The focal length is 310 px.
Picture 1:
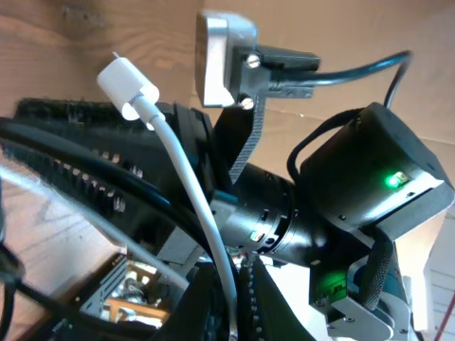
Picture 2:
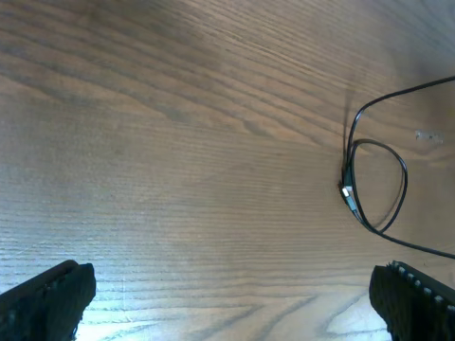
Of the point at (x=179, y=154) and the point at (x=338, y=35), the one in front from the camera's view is the point at (x=179, y=154).
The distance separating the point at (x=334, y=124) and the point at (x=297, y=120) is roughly 6 centimetres.
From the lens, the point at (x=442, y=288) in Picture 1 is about 307 centimetres away.
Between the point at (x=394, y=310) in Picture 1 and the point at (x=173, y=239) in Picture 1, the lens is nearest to the point at (x=173, y=239) in Picture 1.
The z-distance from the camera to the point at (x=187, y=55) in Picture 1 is 82 centimetres.
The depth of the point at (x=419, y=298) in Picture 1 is 288 centimetres.
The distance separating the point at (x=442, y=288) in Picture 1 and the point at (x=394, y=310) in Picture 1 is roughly 373 centimetres.
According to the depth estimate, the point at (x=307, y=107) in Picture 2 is 35 centimetres from the camera.
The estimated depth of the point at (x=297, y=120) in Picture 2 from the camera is 35 centimetres.
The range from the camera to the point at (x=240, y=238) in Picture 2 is 31 centimetres.
